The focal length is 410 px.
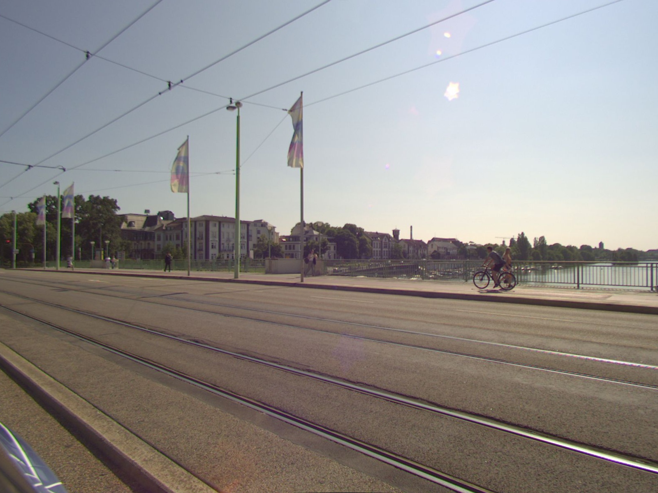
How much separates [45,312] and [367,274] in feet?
54.8

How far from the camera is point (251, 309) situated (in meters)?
10.9

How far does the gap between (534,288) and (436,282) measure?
521cm

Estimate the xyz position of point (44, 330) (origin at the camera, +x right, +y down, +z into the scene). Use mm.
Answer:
(-5364, 1553, 7992)

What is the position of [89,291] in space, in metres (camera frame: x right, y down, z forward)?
(-10.16, 1.85, 17.91)

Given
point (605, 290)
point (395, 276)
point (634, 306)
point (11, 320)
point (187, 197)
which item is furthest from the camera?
point (187, 197)

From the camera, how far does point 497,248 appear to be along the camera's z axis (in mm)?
16061

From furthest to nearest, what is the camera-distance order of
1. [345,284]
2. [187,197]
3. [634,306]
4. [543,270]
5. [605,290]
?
1. [187,197]
2. [345,284]
3. [543,270]
4. [605,290]
5. [634,306]

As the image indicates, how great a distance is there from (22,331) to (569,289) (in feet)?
57.8

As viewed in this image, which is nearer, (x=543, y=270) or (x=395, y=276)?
(x=543, y=270)

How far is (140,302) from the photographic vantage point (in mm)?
13198

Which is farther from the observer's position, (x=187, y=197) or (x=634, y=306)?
(x=187, y=197)

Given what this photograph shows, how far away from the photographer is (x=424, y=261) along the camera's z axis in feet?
71.7

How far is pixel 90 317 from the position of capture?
9.80 metres

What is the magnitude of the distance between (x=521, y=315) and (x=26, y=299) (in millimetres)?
15902

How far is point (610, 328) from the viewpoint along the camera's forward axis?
8343 mm

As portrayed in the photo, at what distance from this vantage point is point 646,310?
1112 centimetres

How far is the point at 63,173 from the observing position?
1921cm

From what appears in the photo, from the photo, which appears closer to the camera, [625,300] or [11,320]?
[11,320]

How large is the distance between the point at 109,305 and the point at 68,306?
1.40m

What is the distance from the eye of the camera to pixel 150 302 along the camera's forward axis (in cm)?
1292

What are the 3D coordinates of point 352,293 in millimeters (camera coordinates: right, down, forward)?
(1032, 2008, 17800)

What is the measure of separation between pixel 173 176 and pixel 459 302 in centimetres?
2293
